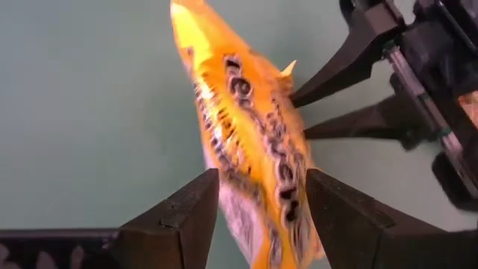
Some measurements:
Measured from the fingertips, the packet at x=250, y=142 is 0.022 m away.
